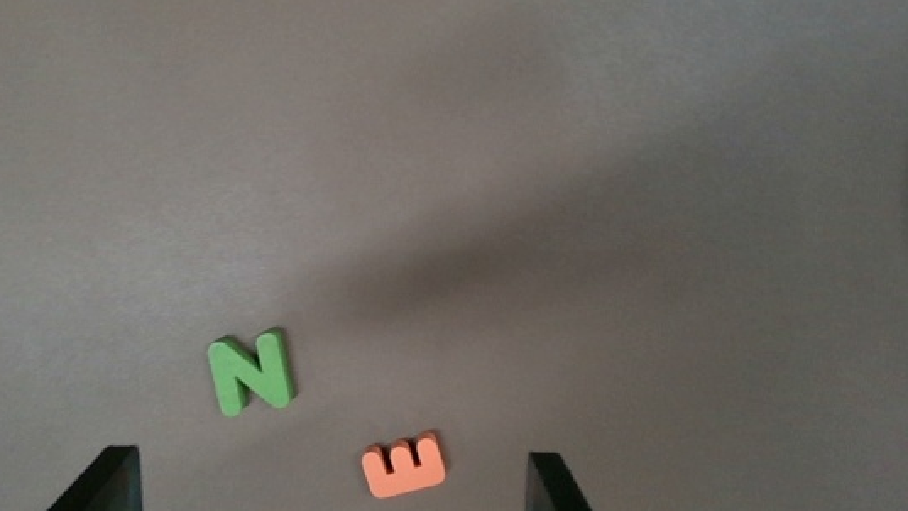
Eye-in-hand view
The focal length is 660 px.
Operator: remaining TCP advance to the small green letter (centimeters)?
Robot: 10.3
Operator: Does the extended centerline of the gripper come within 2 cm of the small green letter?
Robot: No
